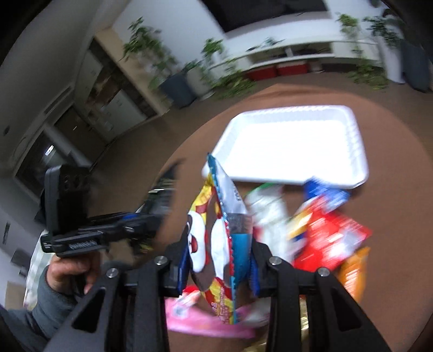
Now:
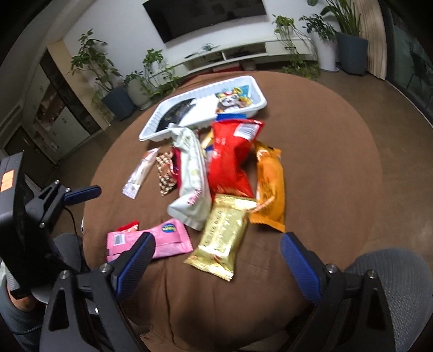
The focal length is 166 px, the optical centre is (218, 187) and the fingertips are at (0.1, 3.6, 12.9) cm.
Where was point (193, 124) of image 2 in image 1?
[277, 180]
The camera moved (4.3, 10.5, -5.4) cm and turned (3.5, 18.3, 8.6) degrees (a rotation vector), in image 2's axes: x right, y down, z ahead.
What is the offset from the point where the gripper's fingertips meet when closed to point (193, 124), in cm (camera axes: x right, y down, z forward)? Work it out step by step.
Match in image 1: (277, 180)
Lens distortion: small
With the camera's turn undone = (277, 180) rotated by (-3.5, -18.3, -8.6) degrees = (221, 186)
Parallax in y = 186 - 124 = 62 px
Pixels from centre = 186 - 187 = -1 px
Depth = (focal length * move down - pixels from centre * move ahead) / parallax = (166 * 10.5 - (-1) * (-5.4)) / 62 = (1743 - 5.4) / 62 = 1737.6 / 62 = 28.0 cm
Right of the camera ~ -4.4 cm
Down from the camera ~ -11.3 cm
Offset = (right, down, depth) - fingertips = (-4.4, -11.3, 28.0) - (0.1, 3.6, 12.9) = (-4.5, -14.9, 15.1) cm
Between the fingers? no
